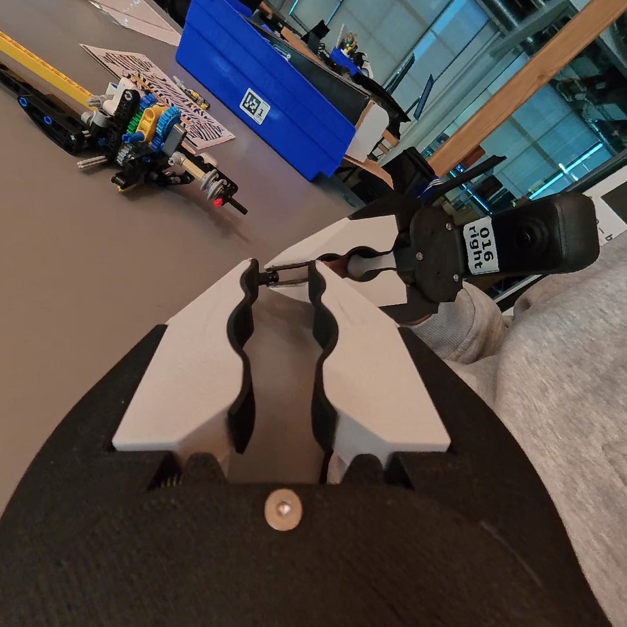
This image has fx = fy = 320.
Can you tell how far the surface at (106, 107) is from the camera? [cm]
That's 18.6 cm.
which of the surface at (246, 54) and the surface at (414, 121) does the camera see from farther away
The surface at (414, 121), by depth.
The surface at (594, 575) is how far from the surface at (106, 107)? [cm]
Close to 35.0 cm.
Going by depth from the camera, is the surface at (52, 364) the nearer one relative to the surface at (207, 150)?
Yes
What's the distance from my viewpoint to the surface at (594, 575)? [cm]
Somewhere near 15.1 cm.
